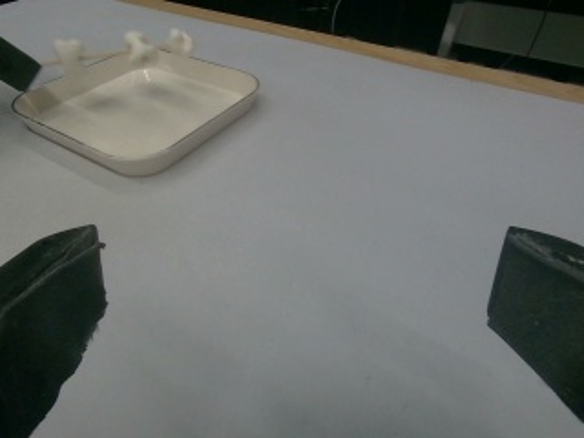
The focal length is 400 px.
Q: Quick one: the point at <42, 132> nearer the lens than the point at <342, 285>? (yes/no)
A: No
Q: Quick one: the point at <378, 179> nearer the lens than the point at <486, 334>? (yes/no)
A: No
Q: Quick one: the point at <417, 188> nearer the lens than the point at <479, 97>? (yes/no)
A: Yes
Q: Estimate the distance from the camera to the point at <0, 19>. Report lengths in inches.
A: About 18.4 inches
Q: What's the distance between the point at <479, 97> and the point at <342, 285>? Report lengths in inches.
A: About 10.0 inches
